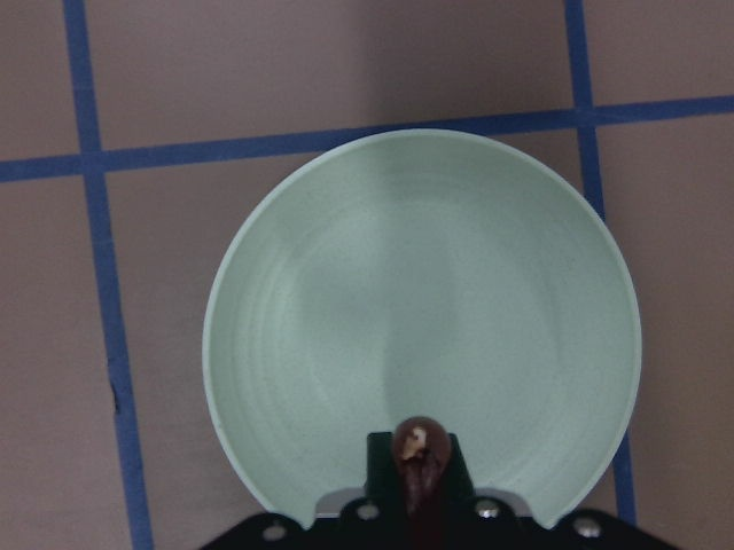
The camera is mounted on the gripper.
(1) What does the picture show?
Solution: A robot or hand-held gripper is above a pale green plate on a brownish surface marked with blue lines.
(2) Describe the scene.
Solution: A pale green round plate sits on a brownish surface crossed by blue lines in a grid. The plate has nothing resting on it. A dark gripper with a reddish-brown rounded tip reaches in from the bottom edge, over the near part of the plate.
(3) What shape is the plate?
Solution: Round
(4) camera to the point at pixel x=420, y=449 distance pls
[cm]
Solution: 14.8 cm
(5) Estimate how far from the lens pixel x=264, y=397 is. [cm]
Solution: 26.9 cm
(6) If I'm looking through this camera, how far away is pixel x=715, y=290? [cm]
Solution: 28.9 cm
